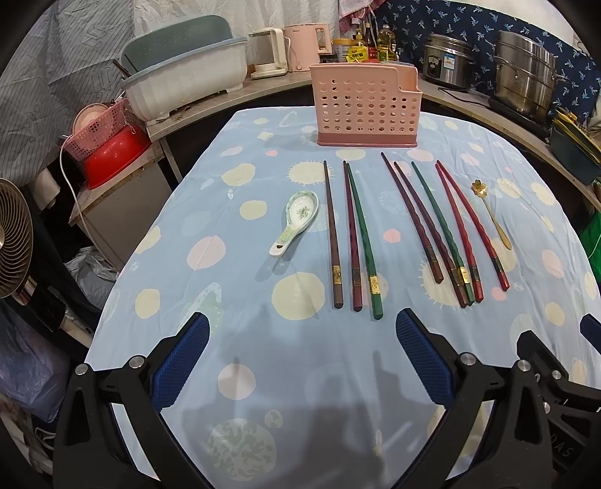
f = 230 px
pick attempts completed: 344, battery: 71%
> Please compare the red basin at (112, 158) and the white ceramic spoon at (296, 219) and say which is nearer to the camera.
The white ceramic spoon, it seems.
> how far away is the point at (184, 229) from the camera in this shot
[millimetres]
Looks like 269 mm.
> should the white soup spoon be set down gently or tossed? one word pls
gently
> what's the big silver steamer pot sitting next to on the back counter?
it's next to a rice cooker.
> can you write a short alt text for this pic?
robot grippers reach over a spotted tablecloth laid with chopsticks, spoons and a plastic basket.
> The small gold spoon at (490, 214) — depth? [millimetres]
Looks like 235 mm.
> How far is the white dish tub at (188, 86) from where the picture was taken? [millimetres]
The white dish tub at (188, 86) sits about 500 mm away.
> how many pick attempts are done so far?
344 pick attempts
